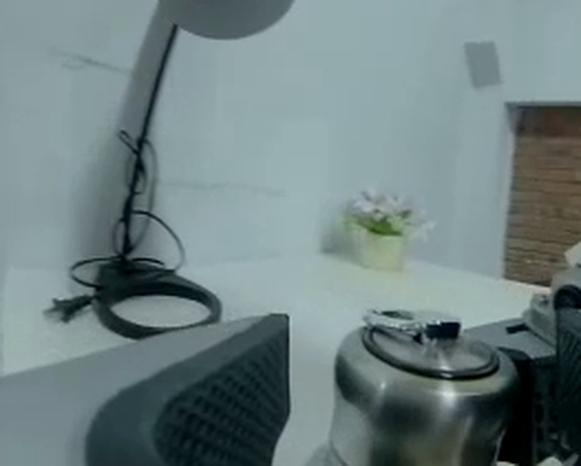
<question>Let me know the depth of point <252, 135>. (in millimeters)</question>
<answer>634 millimeters</answer>
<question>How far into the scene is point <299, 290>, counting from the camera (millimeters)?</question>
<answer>586 millimeters</answer>
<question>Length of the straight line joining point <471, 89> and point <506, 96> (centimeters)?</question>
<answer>33 centimeters</answer>
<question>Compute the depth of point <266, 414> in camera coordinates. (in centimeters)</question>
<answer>8 centimeters</answer>
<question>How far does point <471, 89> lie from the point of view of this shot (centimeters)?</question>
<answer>105 centimeters</answer>
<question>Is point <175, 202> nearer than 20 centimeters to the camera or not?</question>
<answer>Nope</answer>
